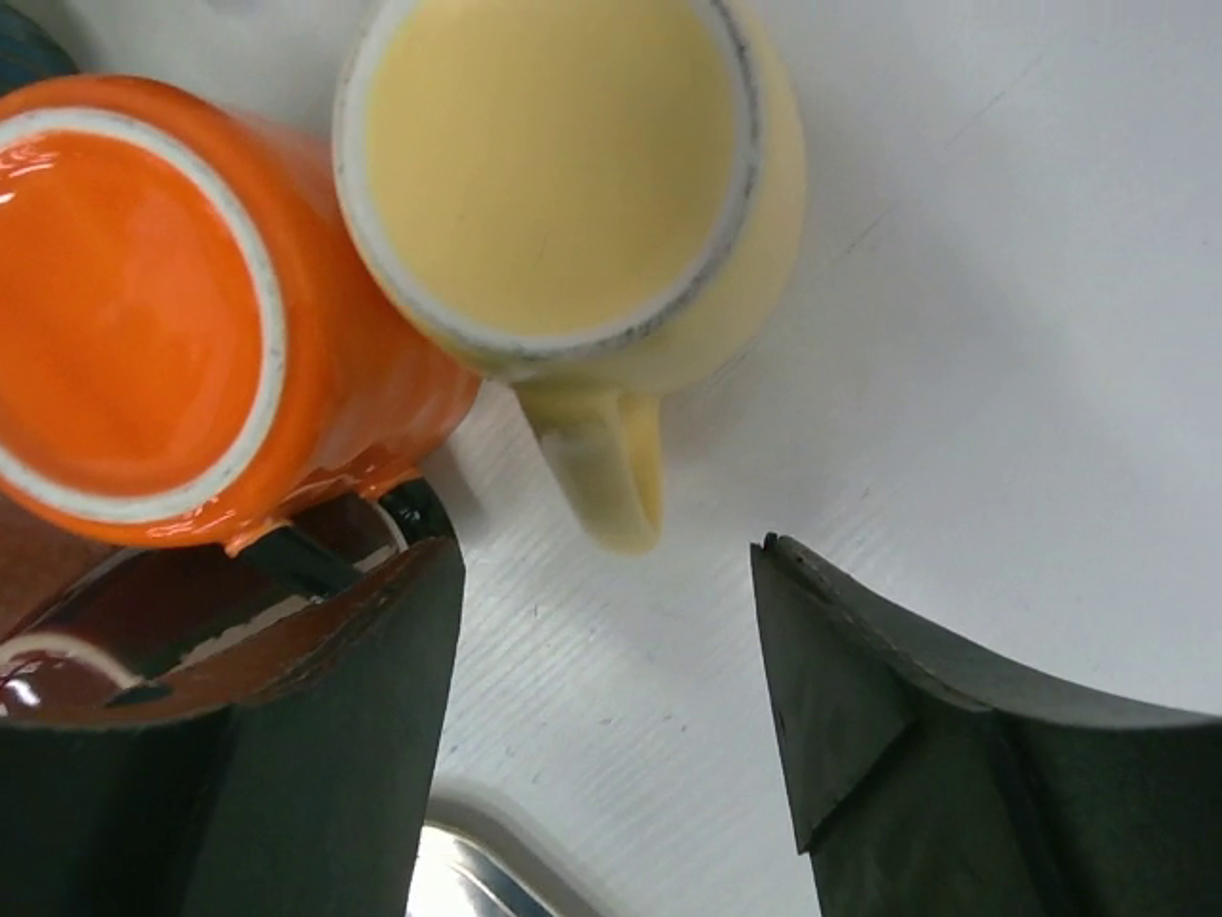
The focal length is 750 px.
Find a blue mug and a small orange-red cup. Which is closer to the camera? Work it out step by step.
Blue mug: pixel (31, 58), depth ~ 18.1 cm
Small orange-red cup: pixel (214, 373), depth ~ 12.4 cm
Depths: 12.4 < 18.1
Closer: small orange-red cup
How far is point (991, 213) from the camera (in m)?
0.180
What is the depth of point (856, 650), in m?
0.089
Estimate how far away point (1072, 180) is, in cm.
17.6
